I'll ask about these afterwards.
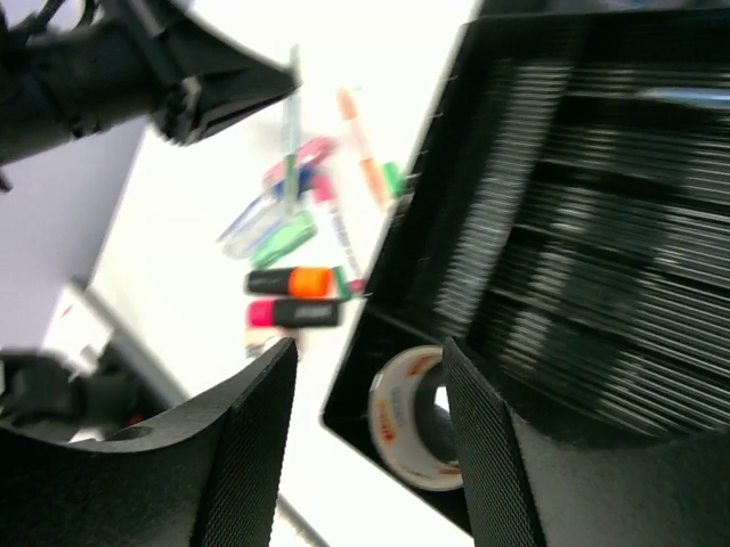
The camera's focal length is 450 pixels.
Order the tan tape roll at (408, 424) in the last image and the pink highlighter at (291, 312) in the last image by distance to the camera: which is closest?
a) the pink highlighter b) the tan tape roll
b
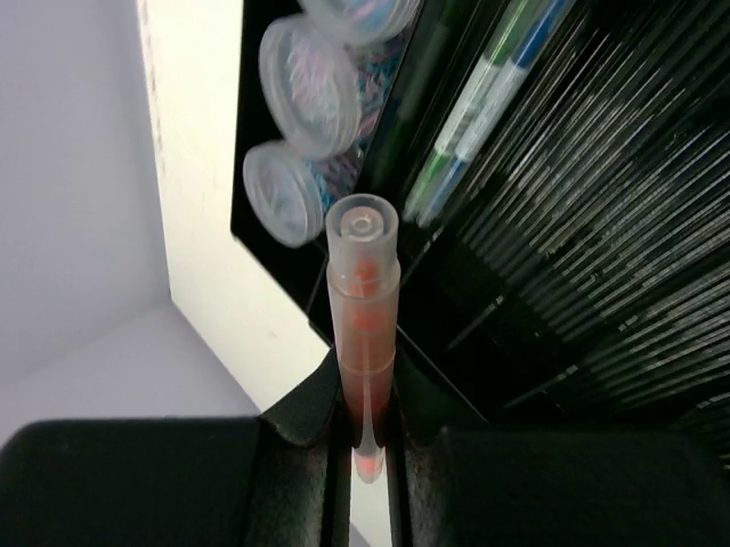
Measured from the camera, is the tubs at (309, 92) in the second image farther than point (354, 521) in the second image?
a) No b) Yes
a
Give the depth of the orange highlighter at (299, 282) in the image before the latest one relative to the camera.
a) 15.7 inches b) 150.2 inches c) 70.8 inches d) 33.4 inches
a
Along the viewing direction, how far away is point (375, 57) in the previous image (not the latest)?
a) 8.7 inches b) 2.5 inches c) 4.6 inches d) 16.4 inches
d
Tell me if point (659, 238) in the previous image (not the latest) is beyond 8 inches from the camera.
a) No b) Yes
b
